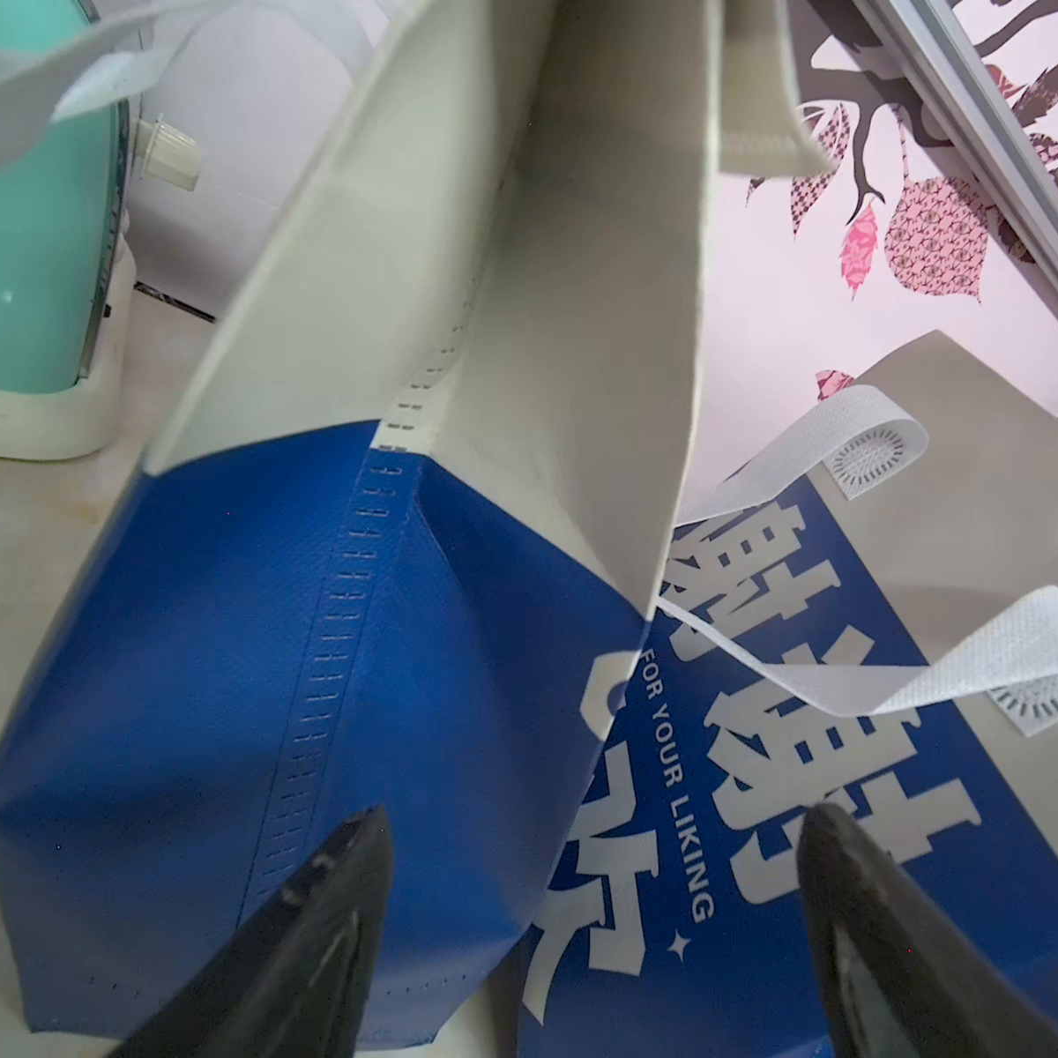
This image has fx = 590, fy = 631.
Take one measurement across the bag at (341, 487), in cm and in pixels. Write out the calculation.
Real size ≈ 7.4 cm
Edges: (172, 418), (647, 614)
Apparent size = √((647 − 172)² + (614 − 418)²) = 514 px
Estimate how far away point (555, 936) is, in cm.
20.2
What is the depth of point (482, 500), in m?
0.108
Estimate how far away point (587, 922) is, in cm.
19.7
